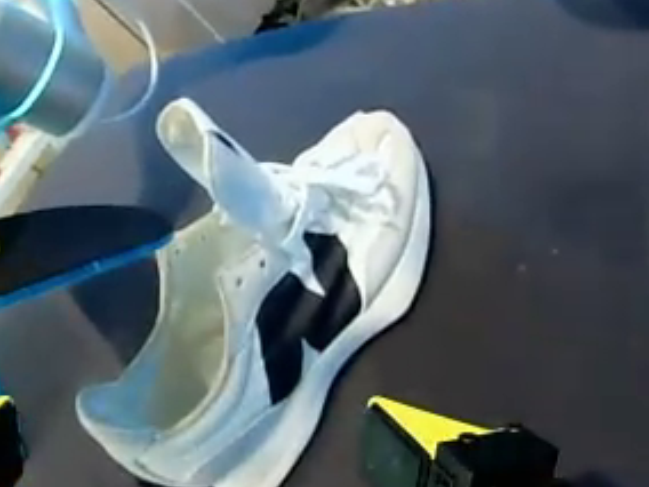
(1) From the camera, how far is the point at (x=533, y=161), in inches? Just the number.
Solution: 12.2
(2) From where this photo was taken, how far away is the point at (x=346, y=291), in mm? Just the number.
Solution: 278
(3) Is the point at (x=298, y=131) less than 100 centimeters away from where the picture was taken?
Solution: yes
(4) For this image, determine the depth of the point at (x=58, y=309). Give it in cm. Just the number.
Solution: 54.9
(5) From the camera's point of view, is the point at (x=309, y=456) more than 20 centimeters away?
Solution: yes
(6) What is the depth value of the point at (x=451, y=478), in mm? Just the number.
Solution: 79
